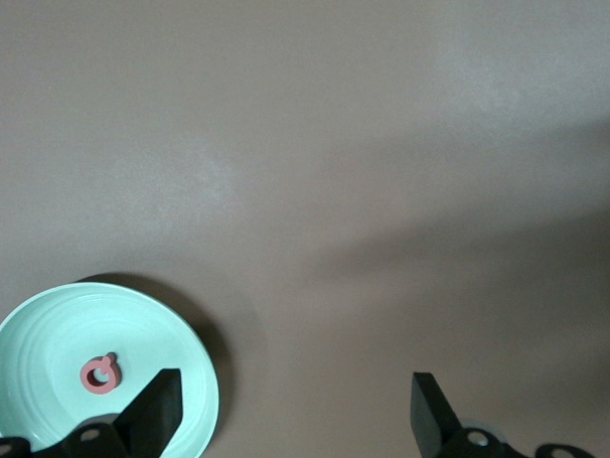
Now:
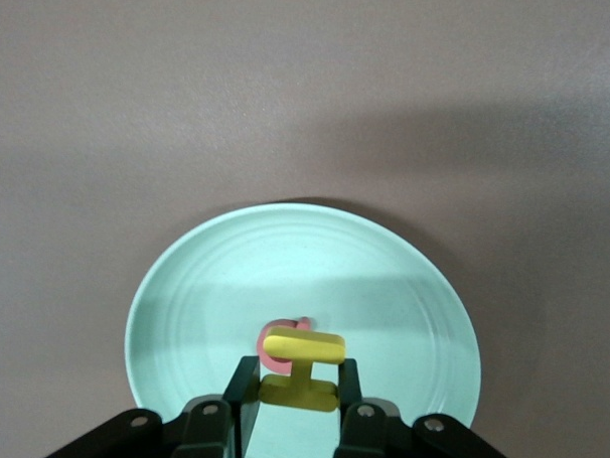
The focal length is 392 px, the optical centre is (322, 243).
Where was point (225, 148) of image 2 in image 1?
[32, 256]
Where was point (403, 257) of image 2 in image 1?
[146, 300]
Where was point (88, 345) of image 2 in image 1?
out of view
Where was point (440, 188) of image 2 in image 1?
[167, 253]
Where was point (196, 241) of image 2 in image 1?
[18, 318]
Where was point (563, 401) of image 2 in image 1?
[291, 369]
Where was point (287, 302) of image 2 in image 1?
[95, 344]
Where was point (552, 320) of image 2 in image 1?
[263, 318]
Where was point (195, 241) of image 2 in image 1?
[18, 318]
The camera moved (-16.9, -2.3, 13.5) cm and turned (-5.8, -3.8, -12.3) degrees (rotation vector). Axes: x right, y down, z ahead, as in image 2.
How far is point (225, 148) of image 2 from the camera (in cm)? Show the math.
Same point in image 1: (32, 256)
Lens distortion: small
Without the rotation = (32, 256) rotated by (5.8, 3.8, 12.3) degrees = (76, 160)
Disparity in x = 76 − 225 = -149 px
Pixels from centre = 76 − 322 = -246 px
Depth = (focal length × move right − pixels from centre × move ahead) ÷ disparity = (392 × (-16.9) − (-246) × 13.5) ÷ (-149) = (-6624.8 − (-3321)) ÷ (-149) = -3303.8 ÷ (-149) = 22.2 cm
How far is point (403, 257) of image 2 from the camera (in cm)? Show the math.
Same point in image 1: (146, 300)
Lens distortion: small
Without the rotation = (146, 300) rotated by (5.8, 3.8, 12.3) degrees = (173, 225)
Disparity in x = 173 − 403 = -230 px
Pixels from centre = 173 − 322 = -149 px
Depth = (focal length × move right − pixels from centre × move ahead) ÷ disparity = (392 × (-16.9) − (-149) × 13.5) ÷ (-230) = (-6624.8 − (-2011.5)) ÷ (-230) = -4613.3 ÷ (-230) = 20.1 cm
